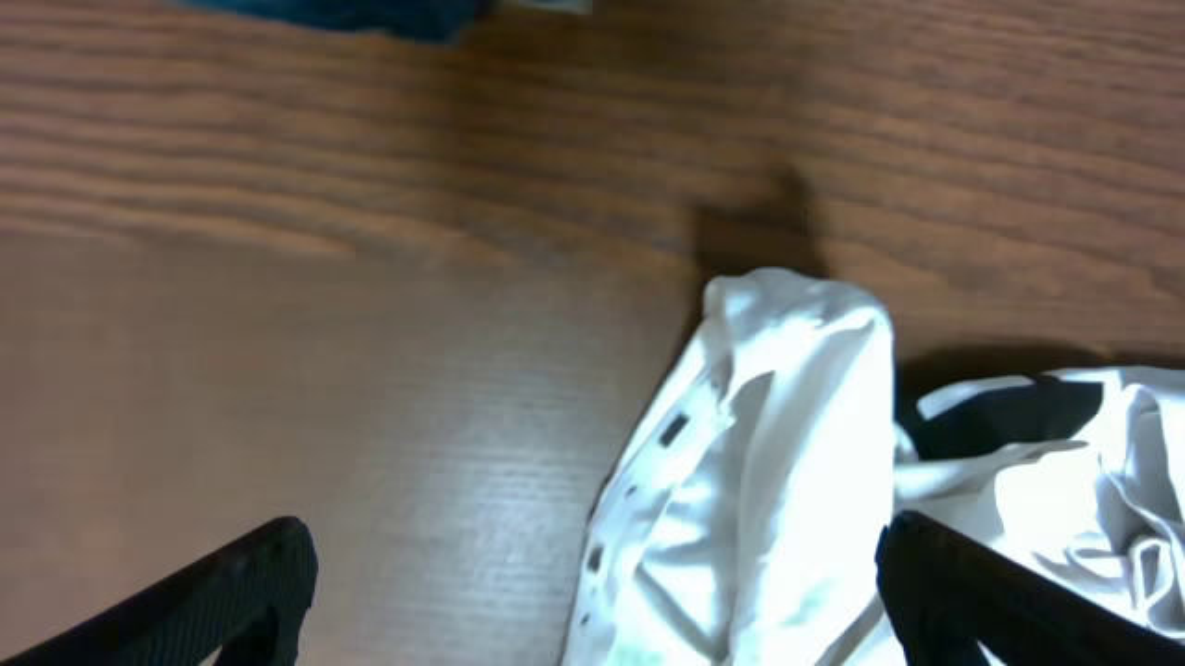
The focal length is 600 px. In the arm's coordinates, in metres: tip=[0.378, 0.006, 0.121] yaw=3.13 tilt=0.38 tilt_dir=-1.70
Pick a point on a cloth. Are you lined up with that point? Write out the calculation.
Cloth: at (771, 465)
Going straight down, the gripper lands at: (577, 395)
Gap right in the image ≈ 0.061 m
Gap up in the image ≈ -0.015 m
Image right, in the arm's axes = (cos(yaw), sin(yaw)) = (cos(3.13), sin(3.13)) = (-1.000, 0.012)
Image up, in the arm's axes = (-sin(yaw), cos(yaw)) = (-0.012, -1.000)
Move = gap right * image right + gap up * image up = 0.061 * (-1.000, 0.012) + (-0.015) * (-0.012, -1.000) = (-0.061, 0.016) m
New position = tip + move = (0.378, 0.006) + (-0.061, 0.016) = (0.317, 0.022) m
Length of the move = sqrt((-0.061)^2 + 0.016^2) = 0.063 m
Lined up (within 0.02 m)? 0.063 >= 0.02, so no
